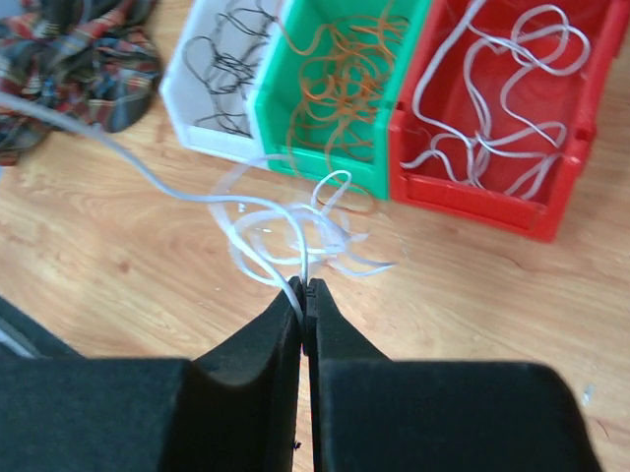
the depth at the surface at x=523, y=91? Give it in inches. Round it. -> Maybe 13in.
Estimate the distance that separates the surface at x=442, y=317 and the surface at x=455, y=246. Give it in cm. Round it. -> About 6cm, straight-line.
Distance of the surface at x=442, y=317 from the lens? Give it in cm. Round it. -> 33cm from the camera.
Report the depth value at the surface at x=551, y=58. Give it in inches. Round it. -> About 12in from the camera.
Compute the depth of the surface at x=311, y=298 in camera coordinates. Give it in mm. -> It's about 122mm away.
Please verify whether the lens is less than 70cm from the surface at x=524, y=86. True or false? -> True.
